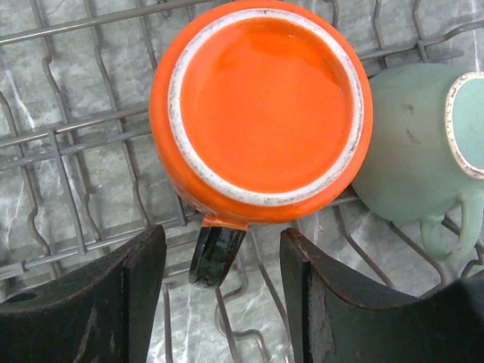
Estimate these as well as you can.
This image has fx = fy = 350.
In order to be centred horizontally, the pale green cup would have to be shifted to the left.
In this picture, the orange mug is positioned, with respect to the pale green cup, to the left.
